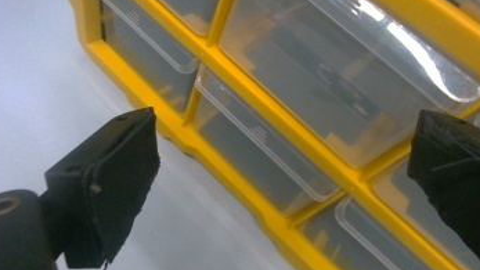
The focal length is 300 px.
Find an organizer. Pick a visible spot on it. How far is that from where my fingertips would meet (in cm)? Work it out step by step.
Where the fingertips would meet: at (276, 125), depth ~ 11.2 cm
Organizer: at (219, 123), depth ~ 23.3 cm
Ahead = object depth - fingertip depth = 23.3 - 11.2 = 12.1 cm
Right of the fingertips ~ -3.5 cm
Down from the fingertips ~ 0.6 cm
Straight-line distance = sqrt(ahead**2 + right**2 + down**2) = sqrt(12.1**2 + (-3.5)**2 + 0.6**2) = 12.6 cm
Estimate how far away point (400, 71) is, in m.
0.12
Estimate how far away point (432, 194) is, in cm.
8.2
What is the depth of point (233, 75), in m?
0.19
